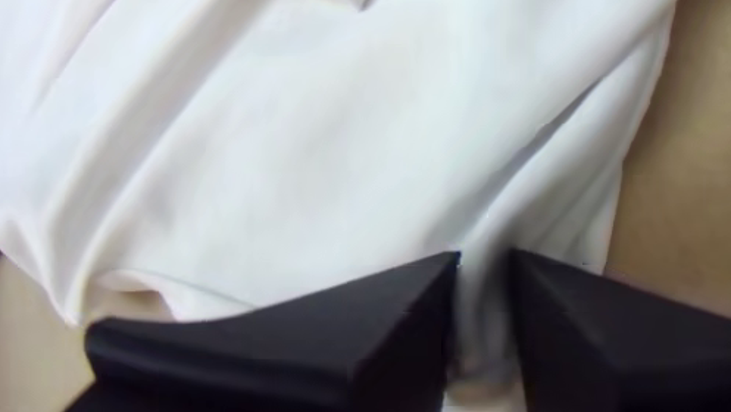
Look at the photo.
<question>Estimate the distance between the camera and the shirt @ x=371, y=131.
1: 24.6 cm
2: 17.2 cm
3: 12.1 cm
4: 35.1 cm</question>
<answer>3</answer>
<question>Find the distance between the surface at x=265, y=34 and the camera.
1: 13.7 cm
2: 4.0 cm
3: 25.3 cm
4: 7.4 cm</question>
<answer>1</answer>
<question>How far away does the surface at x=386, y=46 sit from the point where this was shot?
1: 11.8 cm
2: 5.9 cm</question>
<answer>1</answer>
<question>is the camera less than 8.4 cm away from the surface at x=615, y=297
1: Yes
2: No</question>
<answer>1</answer>
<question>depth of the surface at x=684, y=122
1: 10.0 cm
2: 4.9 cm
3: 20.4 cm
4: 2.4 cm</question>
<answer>1</answer>
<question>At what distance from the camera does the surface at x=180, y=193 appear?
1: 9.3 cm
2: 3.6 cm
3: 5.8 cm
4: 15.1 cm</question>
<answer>4</answer>
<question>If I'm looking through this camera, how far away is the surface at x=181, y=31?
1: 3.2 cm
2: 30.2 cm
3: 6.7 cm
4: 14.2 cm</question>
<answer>4</answer>
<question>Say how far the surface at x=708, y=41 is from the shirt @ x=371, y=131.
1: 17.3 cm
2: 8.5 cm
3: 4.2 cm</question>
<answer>2</answer>
